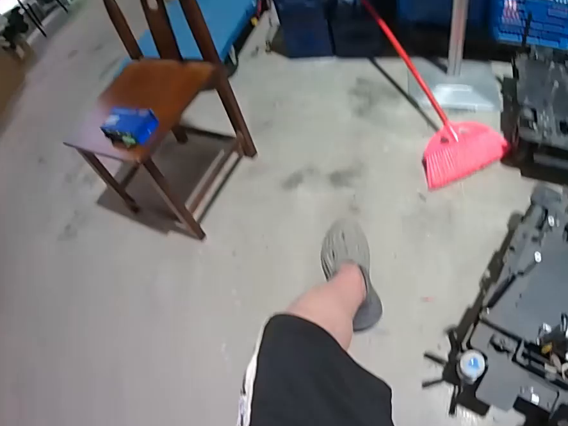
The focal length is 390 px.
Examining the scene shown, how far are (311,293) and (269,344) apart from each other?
204 mm

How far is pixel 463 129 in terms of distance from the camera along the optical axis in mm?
1122

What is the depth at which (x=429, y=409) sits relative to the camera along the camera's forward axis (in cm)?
80.6

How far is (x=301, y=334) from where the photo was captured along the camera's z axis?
519 mm

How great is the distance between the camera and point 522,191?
102.0 centimetres

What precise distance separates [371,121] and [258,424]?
1.057 metres

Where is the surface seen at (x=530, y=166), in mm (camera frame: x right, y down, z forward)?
(710, -162, 991)

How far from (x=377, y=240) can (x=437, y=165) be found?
0.292m

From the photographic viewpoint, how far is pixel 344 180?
1.190 metres

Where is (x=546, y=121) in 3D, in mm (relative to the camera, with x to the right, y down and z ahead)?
(726, -294, 924)

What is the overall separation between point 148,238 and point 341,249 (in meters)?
0.674

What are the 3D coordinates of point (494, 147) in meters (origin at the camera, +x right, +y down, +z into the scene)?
(0.649, -0.227, 1.104)

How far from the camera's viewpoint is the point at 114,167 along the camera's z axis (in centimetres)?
153.3

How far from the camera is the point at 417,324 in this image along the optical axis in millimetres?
918

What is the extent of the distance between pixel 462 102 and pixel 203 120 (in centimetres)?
86.4

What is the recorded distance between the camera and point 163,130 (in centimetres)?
98.2

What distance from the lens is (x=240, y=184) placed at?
4.229 ft

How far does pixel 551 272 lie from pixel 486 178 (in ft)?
1.357
